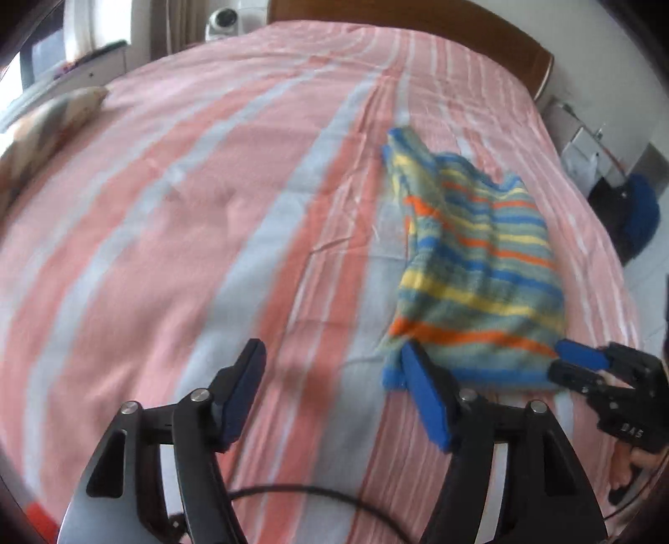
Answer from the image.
Checking: how far is the pink-striped bed at column 175, row 218 from my camera right now? (Unit: inches)
In this image, the depth of the pink-striped bed at column 175, row 218 is roughly 6.0 inches.
Please compute the straight-line distance between the striped knitted garment at column 477, row 268 and the spot at column 250, row 348. (Unit: inches)
Measured in 3D, the distance from the striped knitted garment at column 477, row 268 to the spot at column 250, row 348 is 6.2 inches.
what depth is the spot at column 470, row 473 at
(Unit: inches)
From the viewpoint of this photo, the spot at column 470, row 473 is 1.6 inches away.
Give the depth of the spot at column 265, row 430 relative to the camera. (Unit: inches)
The spot at column 265, row 430 has a depth from the camera of 4.0 inches.
Would you say the striped knitted garment at column 477, row 268 sits under 10 inches away from the camera? Answer yes or no.
Yes
quick q: the spot at column 266, row 248 under 3 inches from the cam? Answer yes or no.
No
How far is the spot at column 250, row 348 from me, looking through this camera? (Unit: inches)
The camera is separated from the spot at column 250, row 348 by 3.9 inches.
Camera distance of the spot at column 419, row 64? (Unit: inches)
The estimated depth of the spot at column 419, row 64 from the camera is 31.2 inches.
